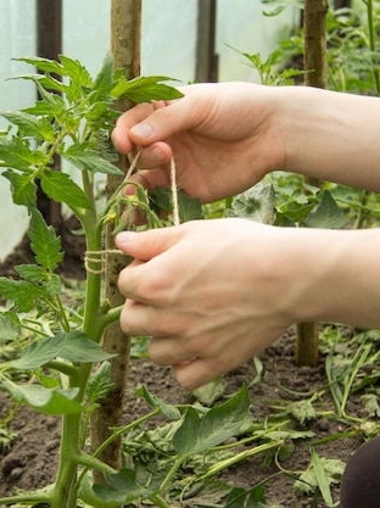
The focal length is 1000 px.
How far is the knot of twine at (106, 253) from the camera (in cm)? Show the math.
Endpoints: (140, 151), (84, 264)
Real size ≈ 11.7 cm
Apparent size = √((140 - 84)² + (264 - 151)²) = 126 px
Distance = focal length · real size / apparent size = 1000 · 11.7 / 126 = 92.9 cm
